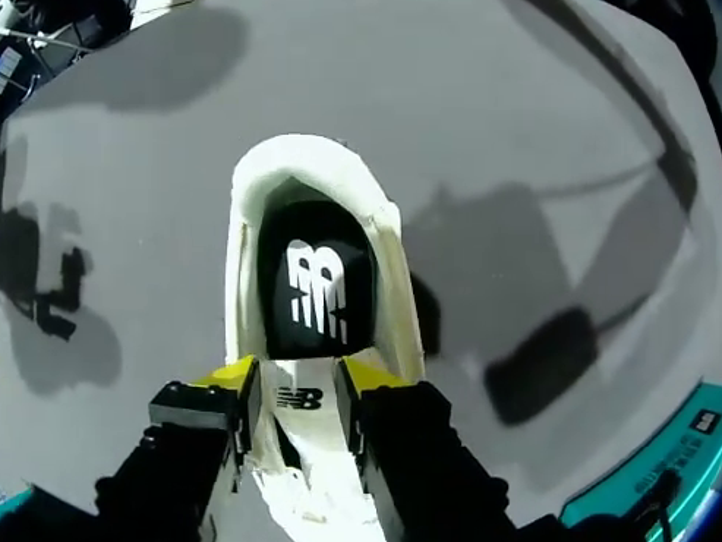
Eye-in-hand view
- Distance of pixel (119, 239) from the lens (centimetres)? Reply in plain English.
- Its depth is about 19.6 centimetres.
- Distance of pixel (214, 189) from the lens (centimetres)? Reply in plain English.
- Its depth is about 20.0 centimetres.
- Distance of pixel (486, 358) from the lens (centimetres)? Reply in plain English.
- Its depth is about 21.2 centimetres.
